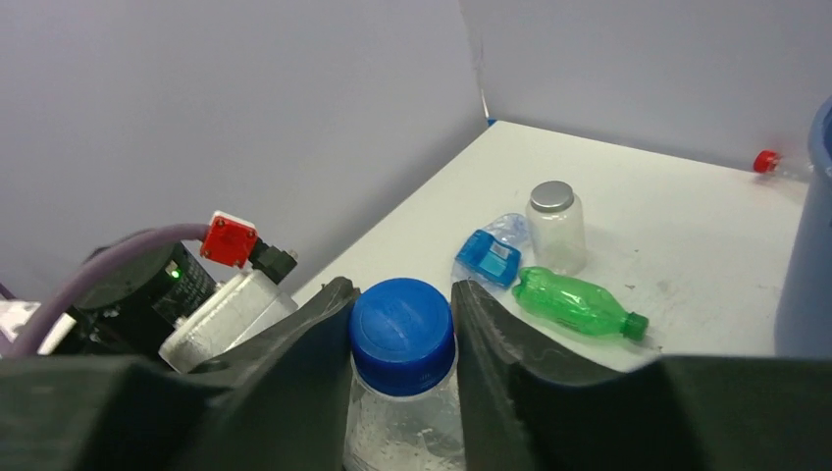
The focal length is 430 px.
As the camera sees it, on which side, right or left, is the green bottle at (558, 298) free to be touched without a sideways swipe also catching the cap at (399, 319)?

right

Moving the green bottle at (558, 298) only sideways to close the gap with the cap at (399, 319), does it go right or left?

left

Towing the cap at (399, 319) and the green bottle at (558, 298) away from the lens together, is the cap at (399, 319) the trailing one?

yes

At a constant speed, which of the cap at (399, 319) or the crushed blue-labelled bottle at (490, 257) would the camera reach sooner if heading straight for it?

the cap

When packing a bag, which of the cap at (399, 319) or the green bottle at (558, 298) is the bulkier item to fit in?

the green bottle

